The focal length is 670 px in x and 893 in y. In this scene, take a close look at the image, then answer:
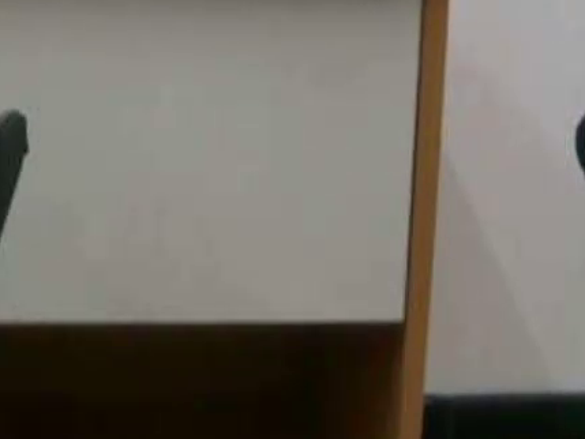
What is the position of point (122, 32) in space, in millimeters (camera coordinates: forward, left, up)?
(299, 79, 65)

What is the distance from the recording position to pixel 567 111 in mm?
698

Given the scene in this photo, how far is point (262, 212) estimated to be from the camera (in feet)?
1.105

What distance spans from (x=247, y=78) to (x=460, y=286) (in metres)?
0.477

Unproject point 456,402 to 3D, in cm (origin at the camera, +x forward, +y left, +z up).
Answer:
(77.2, -17.8, -14.9)

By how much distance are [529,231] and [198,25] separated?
521mm

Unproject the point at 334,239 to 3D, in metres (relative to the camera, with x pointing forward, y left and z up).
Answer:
(0.347, -0.021, -0.007)

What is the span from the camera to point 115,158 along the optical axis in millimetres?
318

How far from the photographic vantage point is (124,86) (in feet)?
1.008

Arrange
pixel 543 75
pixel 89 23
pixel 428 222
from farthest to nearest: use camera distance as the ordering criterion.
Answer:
pixel 543 75 → pixel 428 222 → pixel 89 23

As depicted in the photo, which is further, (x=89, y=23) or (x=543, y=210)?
(x=543, y=210)

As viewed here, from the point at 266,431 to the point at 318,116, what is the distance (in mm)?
385

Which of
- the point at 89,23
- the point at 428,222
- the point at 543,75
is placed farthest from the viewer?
the point at 543,75

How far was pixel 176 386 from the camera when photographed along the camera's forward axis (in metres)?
0.687

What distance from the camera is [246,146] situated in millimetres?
325

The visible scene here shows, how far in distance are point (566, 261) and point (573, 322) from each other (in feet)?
0.183

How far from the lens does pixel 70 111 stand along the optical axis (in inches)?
12.10

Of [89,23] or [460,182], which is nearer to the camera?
[89,23]

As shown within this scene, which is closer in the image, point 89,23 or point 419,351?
point 89,23

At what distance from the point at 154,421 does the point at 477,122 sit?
0.393 m

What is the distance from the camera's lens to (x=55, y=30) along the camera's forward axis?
29.5 cm

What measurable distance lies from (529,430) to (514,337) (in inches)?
3.39

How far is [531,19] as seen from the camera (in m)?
0.669
